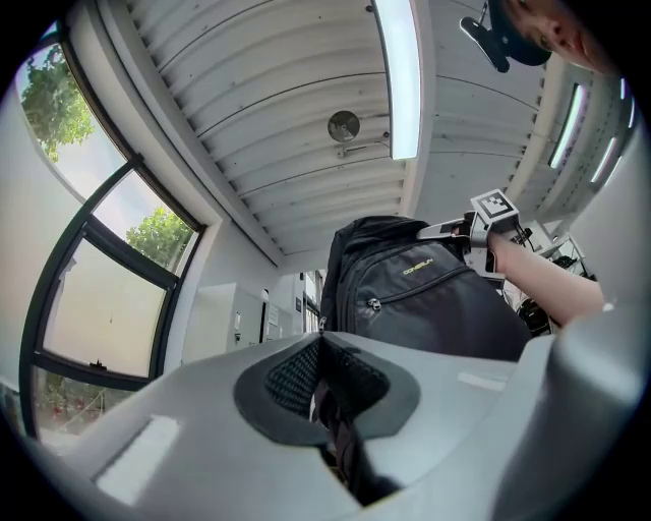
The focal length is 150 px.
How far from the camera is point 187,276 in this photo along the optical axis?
107.7 centimetres

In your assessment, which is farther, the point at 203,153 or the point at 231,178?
the point at 231,178

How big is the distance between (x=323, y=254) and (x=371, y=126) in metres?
1.775

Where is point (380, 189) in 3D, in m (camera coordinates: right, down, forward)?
(0.641, -0.772, 1.587)

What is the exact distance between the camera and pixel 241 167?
125.5cm

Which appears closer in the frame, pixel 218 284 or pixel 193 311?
pixel 193 311

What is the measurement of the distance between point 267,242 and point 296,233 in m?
0.428

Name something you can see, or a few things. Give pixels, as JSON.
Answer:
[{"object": "backpack", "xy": [426, 295]}]

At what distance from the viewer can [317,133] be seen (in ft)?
3.521

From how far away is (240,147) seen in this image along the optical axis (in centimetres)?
108.4

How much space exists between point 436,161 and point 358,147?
899 mm

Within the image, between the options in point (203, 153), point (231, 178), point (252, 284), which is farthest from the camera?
point (252, 284)

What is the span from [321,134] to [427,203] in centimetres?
157.2

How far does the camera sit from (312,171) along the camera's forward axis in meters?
1.366

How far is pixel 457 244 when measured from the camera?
0.238 metres

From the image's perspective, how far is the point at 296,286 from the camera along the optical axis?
3184 mm

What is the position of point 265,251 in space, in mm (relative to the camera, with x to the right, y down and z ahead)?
(-808, -90, 2069)

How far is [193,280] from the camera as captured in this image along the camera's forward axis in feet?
3.372
